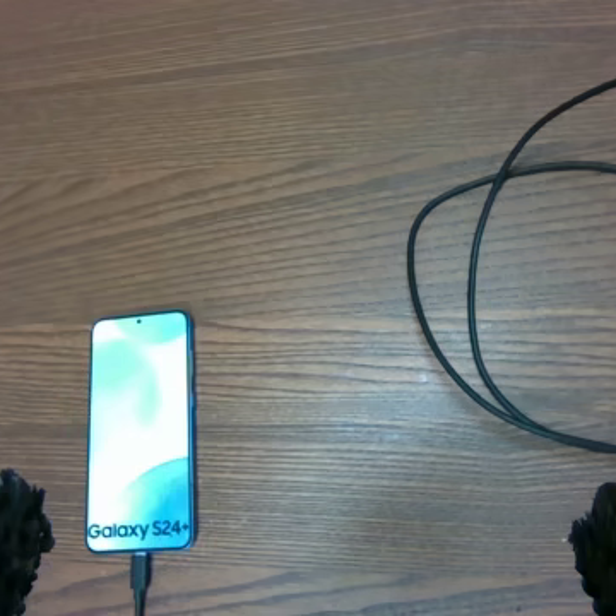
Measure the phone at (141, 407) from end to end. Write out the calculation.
Actual span: about 15.6 cm
Endpoints: (141, 315), (141, 550)
Span in pixels = 550 - 315 = 235 px
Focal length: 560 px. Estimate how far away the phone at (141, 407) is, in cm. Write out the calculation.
Distance from the camera = focal length * actual span / span in pixels = 560 * 15.6 / 235 = 37.2 cm
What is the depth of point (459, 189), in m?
0.389
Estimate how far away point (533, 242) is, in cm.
37.4
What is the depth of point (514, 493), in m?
0.338
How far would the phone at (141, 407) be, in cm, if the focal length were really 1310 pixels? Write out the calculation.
Distance from the camera = focal length * actual span / span in pixels = 1310 * 15.6 / 235 = 87.0 cm
